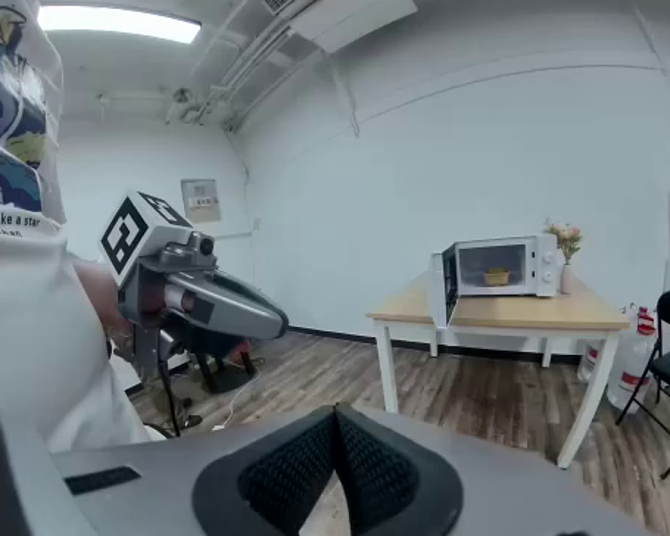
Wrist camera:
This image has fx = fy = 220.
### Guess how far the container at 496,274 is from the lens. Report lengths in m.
0.82 m

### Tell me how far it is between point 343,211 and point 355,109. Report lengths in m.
0.98 m

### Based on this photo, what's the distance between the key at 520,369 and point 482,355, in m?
key not visible

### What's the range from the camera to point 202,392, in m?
1.70 m

